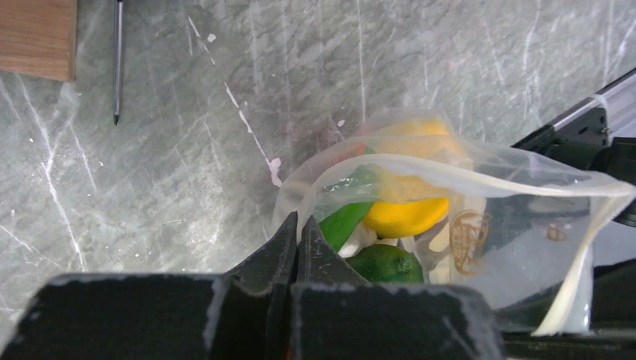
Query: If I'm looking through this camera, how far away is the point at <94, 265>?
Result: 29.1 cm
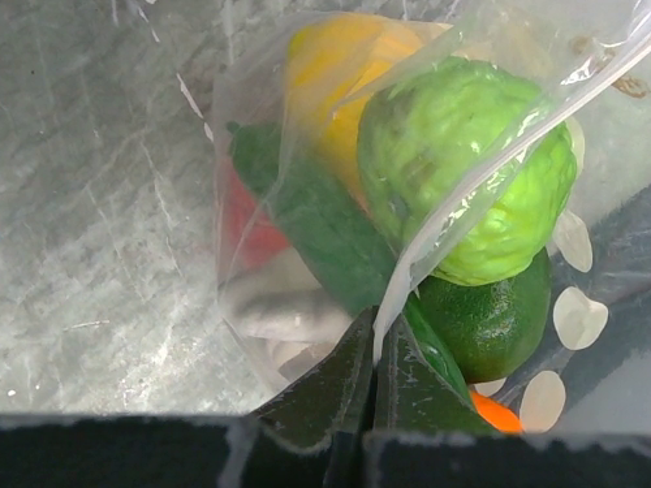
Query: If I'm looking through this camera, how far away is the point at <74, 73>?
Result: 29.0 cm
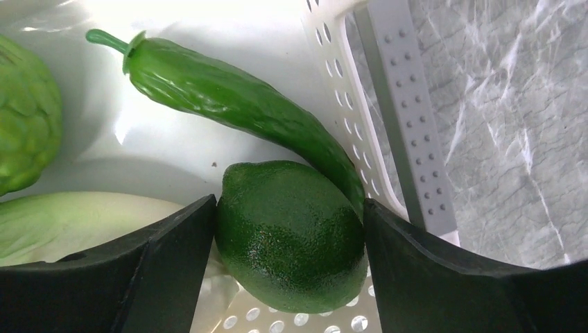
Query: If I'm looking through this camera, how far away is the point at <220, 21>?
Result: 14.9 cm
